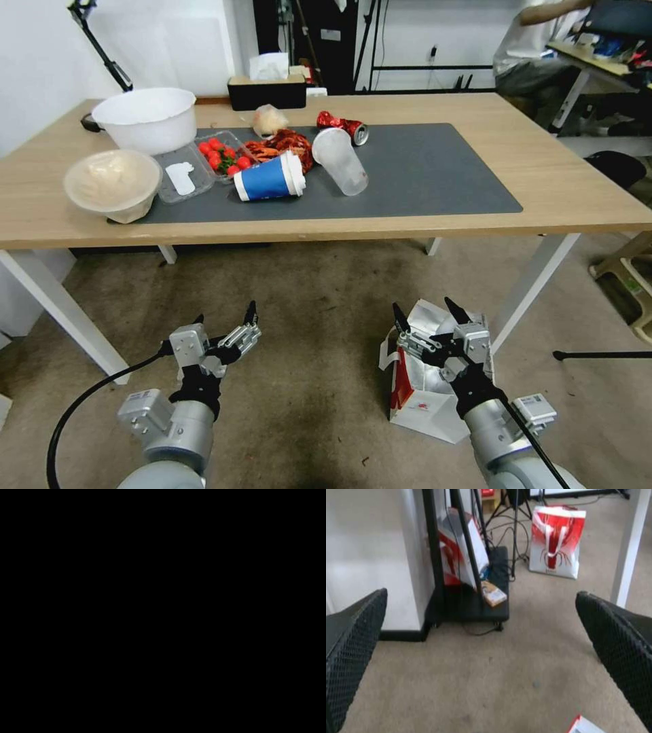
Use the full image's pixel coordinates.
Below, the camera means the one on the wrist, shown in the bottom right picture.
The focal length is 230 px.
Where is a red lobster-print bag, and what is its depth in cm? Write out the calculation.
Position in the image: (557, 539)
Opposite edges: (531, 537), (579, 544)
Apparent span = √((579 − 531)² + (544 − 537)²) = 49 px
Physical span ≈ 26.9 cm
Depth = focal length × physical span ÷ apparent span = 230 × 26.9 ÷ 49 = 126.3 cm
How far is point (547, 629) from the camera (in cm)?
106.9
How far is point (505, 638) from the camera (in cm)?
105.7
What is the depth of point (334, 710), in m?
0.074
